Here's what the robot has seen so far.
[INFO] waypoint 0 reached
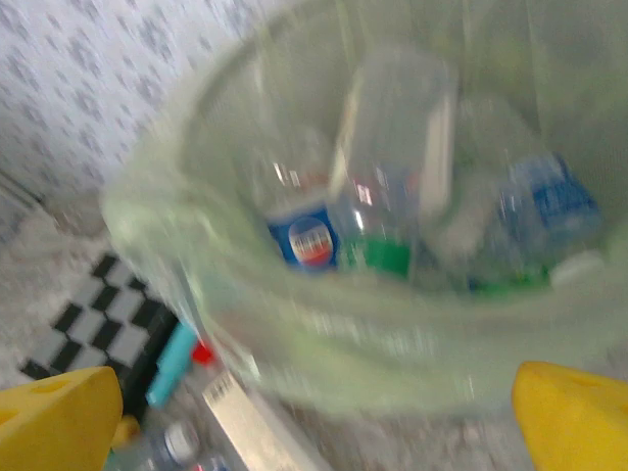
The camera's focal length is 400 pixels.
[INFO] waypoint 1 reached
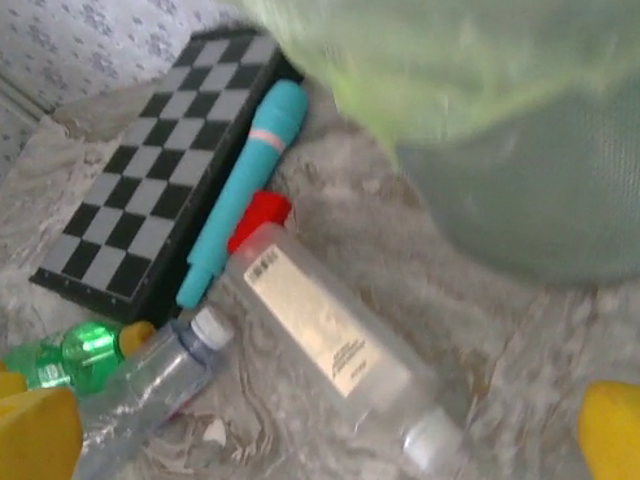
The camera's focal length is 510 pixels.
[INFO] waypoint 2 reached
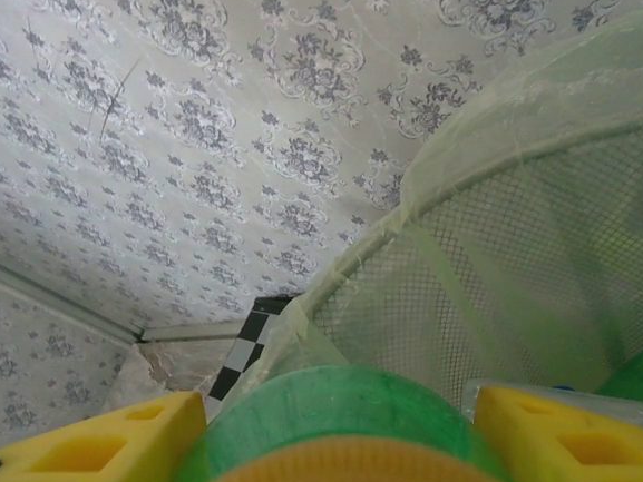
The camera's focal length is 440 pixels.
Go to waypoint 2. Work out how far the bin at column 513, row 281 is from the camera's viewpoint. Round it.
Around 0.21 m
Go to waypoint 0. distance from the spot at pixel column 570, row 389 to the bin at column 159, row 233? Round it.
Around 0.14 m
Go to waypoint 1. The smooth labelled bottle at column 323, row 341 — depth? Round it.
Around 0.32 m
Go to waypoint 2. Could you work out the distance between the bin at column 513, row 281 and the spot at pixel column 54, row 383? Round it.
Around 0.79 m
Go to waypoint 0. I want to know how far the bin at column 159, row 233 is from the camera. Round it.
Around 0.15 m
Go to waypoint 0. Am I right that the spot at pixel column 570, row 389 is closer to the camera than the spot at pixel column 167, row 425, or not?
Yes
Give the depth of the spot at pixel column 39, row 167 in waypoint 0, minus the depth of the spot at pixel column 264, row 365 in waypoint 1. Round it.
0.33 m
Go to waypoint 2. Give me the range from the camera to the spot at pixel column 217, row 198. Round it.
Around 0.43 m
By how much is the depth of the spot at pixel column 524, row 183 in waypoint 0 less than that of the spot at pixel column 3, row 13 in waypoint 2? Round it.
0.05 m
